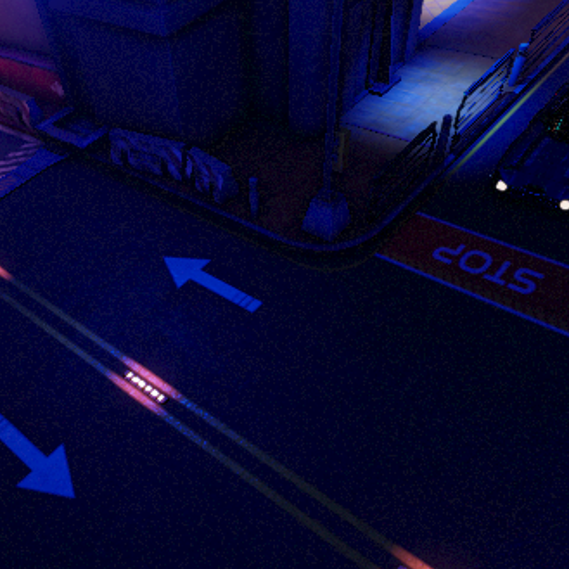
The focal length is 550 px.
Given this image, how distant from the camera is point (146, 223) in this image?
14554 millimetres

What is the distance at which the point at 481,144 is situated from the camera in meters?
16.4

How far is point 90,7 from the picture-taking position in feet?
47.0

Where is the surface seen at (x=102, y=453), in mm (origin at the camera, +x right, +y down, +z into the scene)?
(-3418, 3195, 9701)

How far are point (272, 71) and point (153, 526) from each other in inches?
497

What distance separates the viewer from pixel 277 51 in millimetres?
15967

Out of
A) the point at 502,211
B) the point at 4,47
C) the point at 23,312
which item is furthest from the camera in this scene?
the point at 4,47

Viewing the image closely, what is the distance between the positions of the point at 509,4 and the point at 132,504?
20.6m

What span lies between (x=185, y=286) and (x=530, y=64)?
1239cm

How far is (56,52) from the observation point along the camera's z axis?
17.1 meters

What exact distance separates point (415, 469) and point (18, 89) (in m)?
18.7

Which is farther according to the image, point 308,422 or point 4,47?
point 4,47

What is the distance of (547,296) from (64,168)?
13.1 metres

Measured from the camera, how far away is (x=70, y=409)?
10.4 m

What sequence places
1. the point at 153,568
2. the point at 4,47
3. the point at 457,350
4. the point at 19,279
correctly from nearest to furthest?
the point at 153,568 → the point at 457,350 → the point at 19,279 → the point at 4,47

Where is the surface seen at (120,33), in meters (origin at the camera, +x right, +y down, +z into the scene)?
(-4.31, -6.33, 14.68)

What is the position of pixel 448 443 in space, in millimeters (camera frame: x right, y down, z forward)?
(2768, 2816, 10016)

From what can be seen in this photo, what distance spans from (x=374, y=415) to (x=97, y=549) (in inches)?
216

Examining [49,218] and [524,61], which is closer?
[49,218]

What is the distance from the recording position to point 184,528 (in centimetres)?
873

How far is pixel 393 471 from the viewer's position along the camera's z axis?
9.61 meters

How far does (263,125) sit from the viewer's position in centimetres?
1726

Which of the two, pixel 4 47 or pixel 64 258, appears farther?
pixel 4 47
